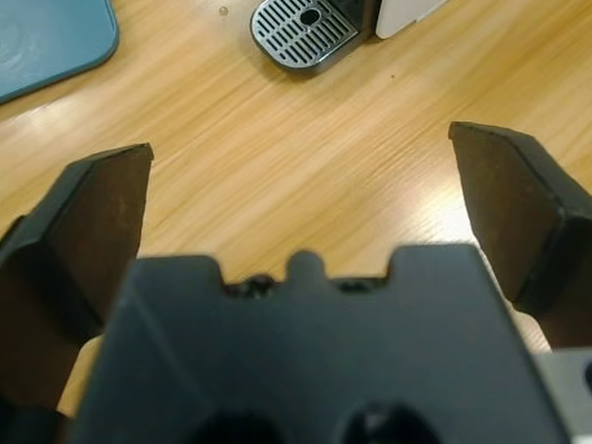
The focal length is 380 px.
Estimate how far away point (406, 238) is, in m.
0.312
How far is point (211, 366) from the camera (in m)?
0.044
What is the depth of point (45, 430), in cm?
5.6
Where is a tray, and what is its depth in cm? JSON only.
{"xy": [25, 21], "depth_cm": 38.9}
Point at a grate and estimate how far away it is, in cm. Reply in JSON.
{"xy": [298, 27], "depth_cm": 34.6}
